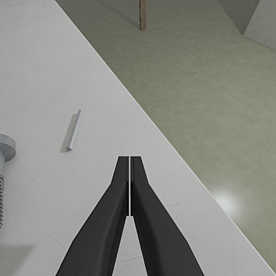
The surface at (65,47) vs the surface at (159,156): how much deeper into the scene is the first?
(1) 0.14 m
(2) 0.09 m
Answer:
1
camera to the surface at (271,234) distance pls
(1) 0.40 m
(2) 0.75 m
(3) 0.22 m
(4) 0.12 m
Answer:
2
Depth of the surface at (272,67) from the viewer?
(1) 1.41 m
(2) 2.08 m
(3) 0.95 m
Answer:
1
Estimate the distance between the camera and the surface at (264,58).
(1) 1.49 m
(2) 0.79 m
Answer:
1
